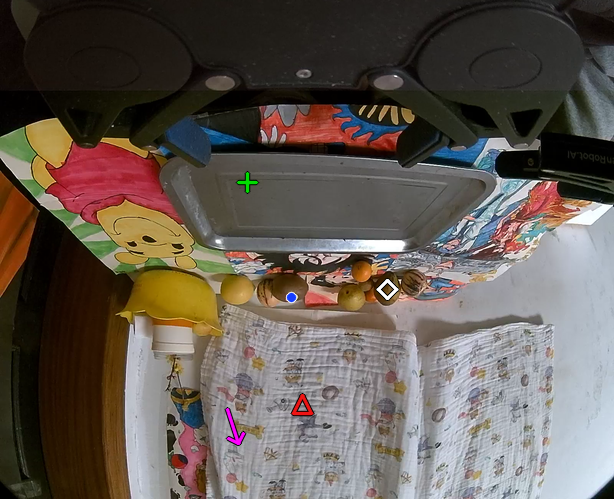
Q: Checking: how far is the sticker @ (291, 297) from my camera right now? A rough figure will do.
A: I'd estimate 49 cm.
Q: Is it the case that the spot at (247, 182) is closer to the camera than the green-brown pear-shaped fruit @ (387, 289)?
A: yes
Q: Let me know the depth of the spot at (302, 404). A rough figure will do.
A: Maybe 52 cm.
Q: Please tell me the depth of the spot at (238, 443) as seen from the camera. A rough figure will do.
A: 46 cm or so.
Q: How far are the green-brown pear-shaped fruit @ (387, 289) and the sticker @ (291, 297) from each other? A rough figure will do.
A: approx 17 cm
